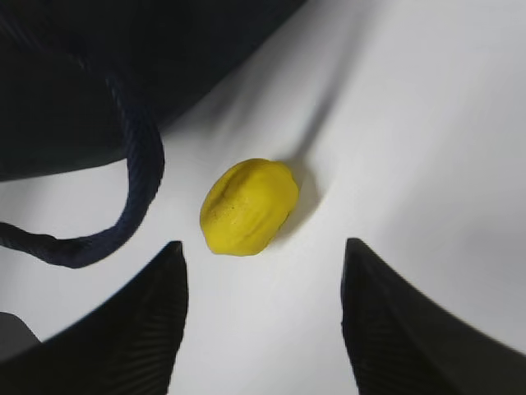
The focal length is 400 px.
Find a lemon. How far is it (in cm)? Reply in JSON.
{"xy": [245, 209], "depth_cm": 22.4}
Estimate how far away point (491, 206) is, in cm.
20.3
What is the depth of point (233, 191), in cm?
23.0
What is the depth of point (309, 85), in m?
0.25
